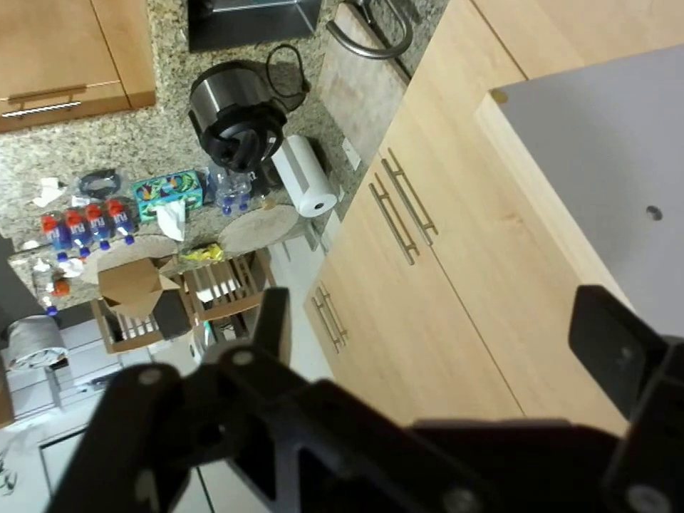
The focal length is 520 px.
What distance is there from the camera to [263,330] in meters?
0.13

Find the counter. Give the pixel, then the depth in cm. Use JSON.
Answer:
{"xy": [113, 142], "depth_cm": 157.5}

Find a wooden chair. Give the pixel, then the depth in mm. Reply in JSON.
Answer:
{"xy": [234, 306], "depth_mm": 3001}

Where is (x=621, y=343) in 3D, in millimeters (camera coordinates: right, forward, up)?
(71, 134, -22)

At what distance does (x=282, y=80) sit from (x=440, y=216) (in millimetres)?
886

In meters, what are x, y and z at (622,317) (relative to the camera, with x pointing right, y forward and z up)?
(0.073, 0.137, -0.016)

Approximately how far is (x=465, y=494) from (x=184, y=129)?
1.72 meters

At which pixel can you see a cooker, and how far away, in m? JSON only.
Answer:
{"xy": [234, 113], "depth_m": 1.392}

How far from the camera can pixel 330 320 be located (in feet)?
5.24

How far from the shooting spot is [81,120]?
1466mm

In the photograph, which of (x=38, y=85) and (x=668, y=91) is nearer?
(x=668, y=91)

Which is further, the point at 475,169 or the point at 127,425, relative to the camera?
the point at 475,169

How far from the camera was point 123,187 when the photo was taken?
1.75m

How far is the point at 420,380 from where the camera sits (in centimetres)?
119.0

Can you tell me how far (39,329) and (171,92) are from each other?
341.2cm

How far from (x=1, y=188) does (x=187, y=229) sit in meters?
0.64

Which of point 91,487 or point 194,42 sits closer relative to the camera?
point 91,487

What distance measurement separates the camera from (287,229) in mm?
2368

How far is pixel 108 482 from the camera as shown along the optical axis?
0.08 m

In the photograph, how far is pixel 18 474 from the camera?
14.290ft
